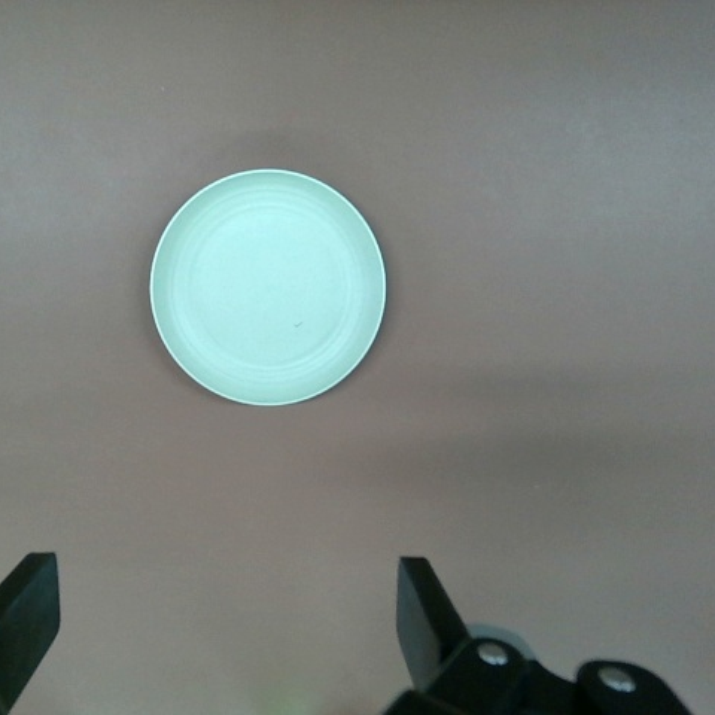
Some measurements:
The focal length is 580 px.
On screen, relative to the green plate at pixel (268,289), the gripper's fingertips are lower.
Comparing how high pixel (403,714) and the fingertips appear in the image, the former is lower.
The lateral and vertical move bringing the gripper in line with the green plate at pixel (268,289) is 1.2 cm right and 8.1 cm up.
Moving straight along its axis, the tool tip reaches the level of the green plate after 41.9 cm.
